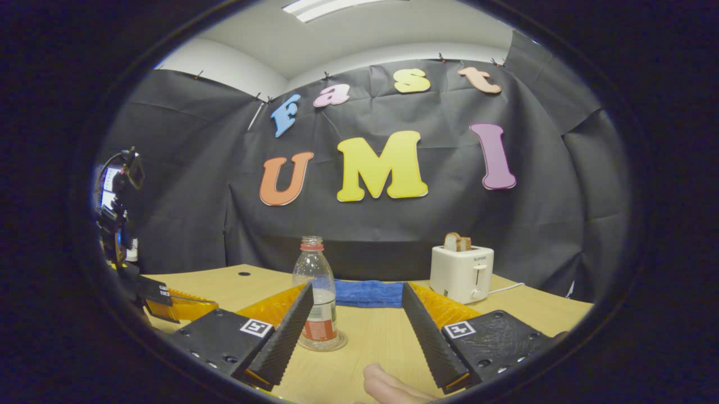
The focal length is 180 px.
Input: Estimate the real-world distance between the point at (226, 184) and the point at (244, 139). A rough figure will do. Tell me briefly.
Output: The point at (226, 184) and the point at (244, 139) are 0.48m apart.
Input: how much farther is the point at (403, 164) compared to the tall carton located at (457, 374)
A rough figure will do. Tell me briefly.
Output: There isn't a tall carton in this view.
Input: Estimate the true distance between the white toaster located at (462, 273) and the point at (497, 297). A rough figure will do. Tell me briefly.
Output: The 3D distance between the white toaster located at (462, 273) and the point at (497, 297) comes to 0.17m.
